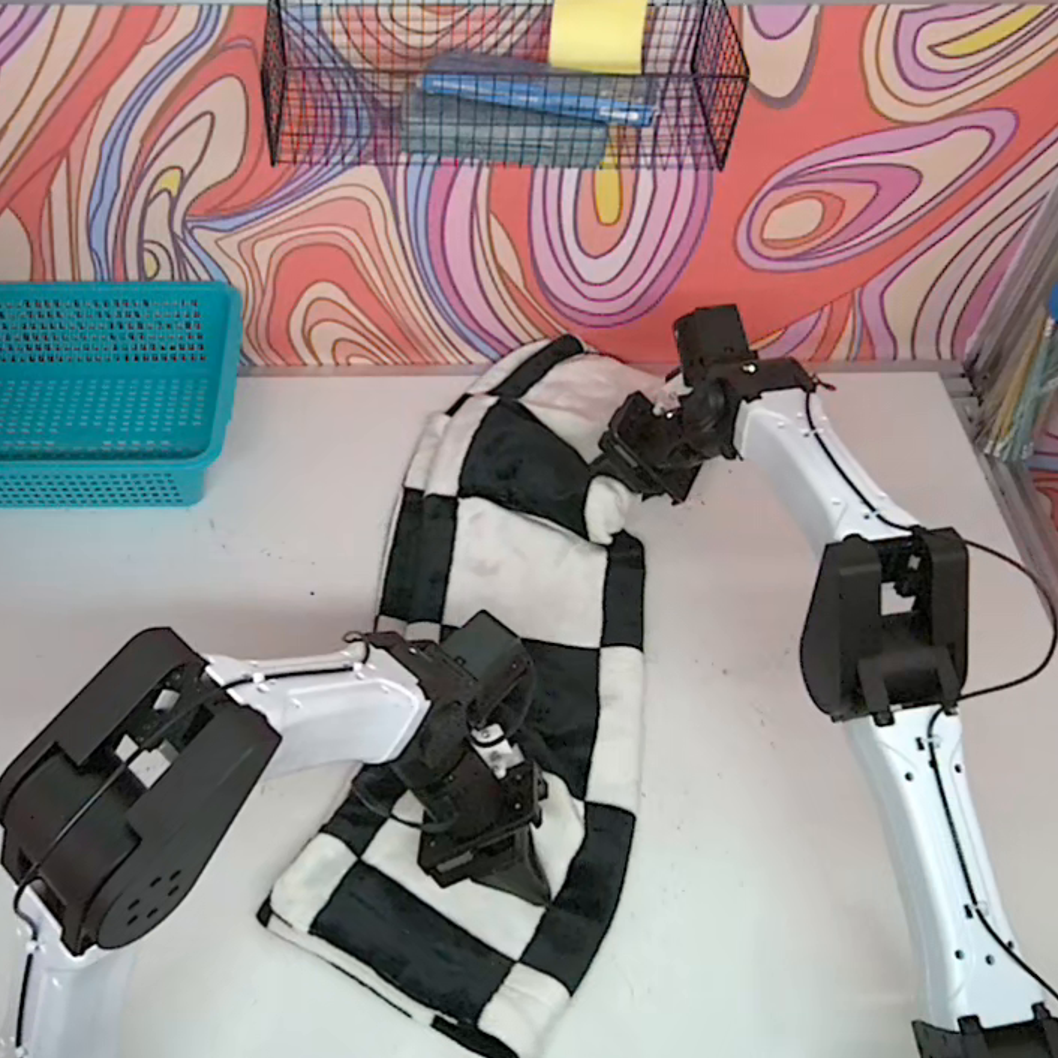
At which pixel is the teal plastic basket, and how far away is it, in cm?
(2, 397), 120.2 cm
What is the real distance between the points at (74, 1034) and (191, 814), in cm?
18.3
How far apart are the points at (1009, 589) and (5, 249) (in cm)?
96.5
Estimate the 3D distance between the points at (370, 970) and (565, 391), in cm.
62.5
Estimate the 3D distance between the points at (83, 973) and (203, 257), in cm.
78.1
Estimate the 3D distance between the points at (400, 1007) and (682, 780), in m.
0.294
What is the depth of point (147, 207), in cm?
110.7
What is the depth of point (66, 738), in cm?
53.3
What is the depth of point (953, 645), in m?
0.733
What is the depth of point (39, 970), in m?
0.560
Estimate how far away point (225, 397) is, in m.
1.070
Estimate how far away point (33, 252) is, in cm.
114.5
